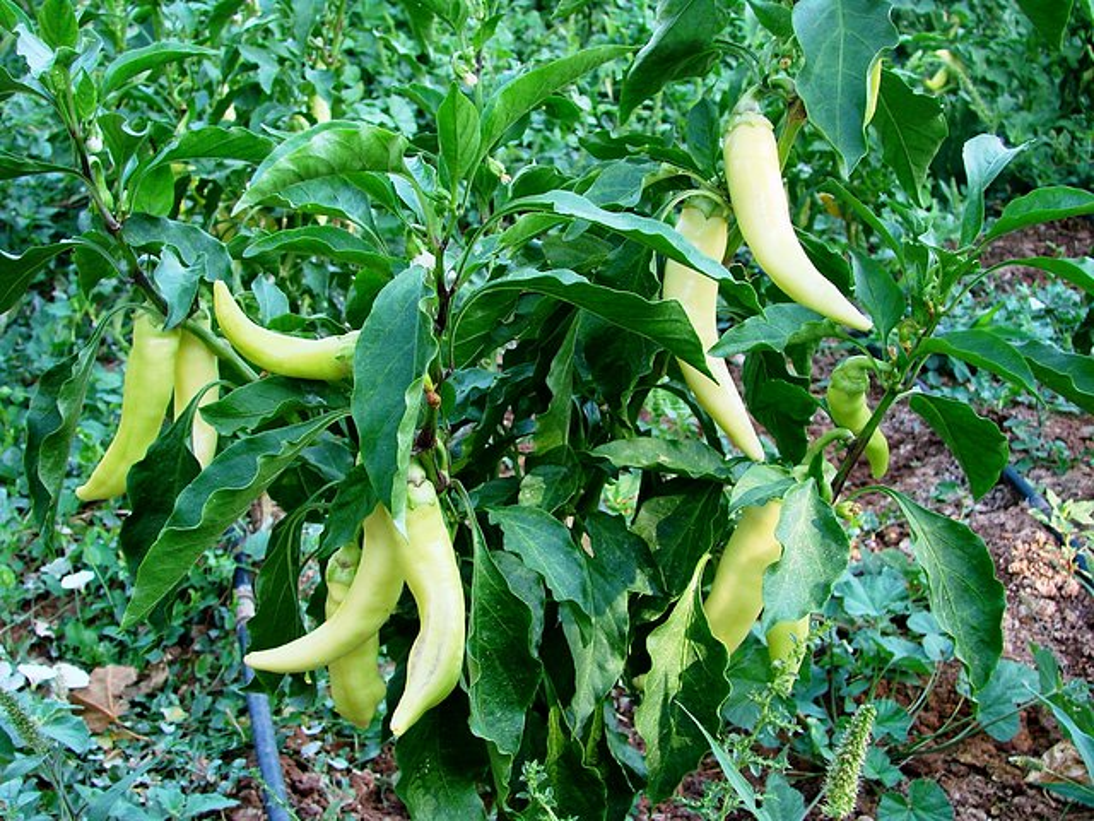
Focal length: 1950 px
The fallen dry leaf at column 105, row 695 vs the curved yellow pepper at column 706, row 332, which is nearer the lens? Answer in JSON.

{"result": "curved yellow pepper"}

how long is the thing, the drooping leaf at column 498, row 659
Give it in millimeters. Answer in JSON.

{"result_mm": 147}

The shaded leaf at column 216, row 507 length, in millimeters? Answer in JSON.

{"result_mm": 151}

The length of the curved yellow pepper at column 706, row 332 is what, in millimeters? Answer in JSON.

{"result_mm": 141}

How far from the camera would you say the shaded leaf at column 216, row 507 is, in millimeters? Answer in JSON.

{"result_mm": 967}

